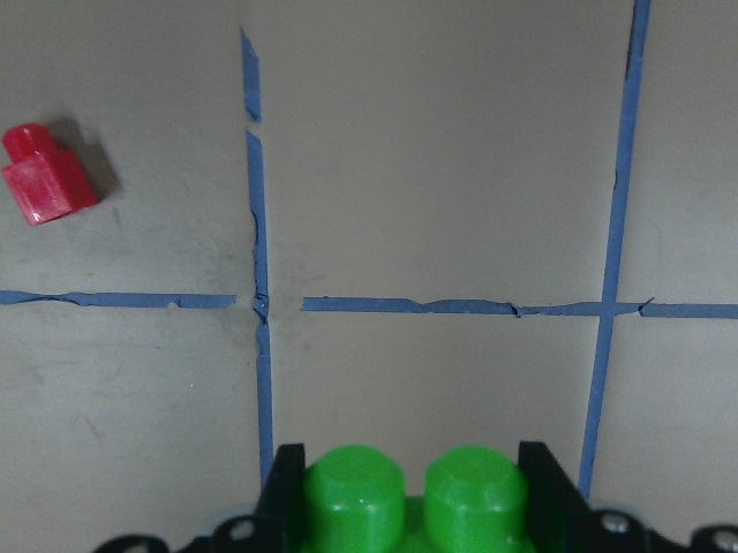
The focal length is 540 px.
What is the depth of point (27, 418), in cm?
39.0
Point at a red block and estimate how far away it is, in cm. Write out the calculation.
Position in the image: (44, 175)
Endpoints: (20, 127), (64, 215)
Size in pixels = √((64 − 20)² + (215 − 127)²) = 98 px
Physical size ≈ 5.8 cm
Distance = focal length × physical size / size in pixels = 540 × 5.8 / 98 = 32.0 cm
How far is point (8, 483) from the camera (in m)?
0.40
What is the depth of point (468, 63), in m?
0.33
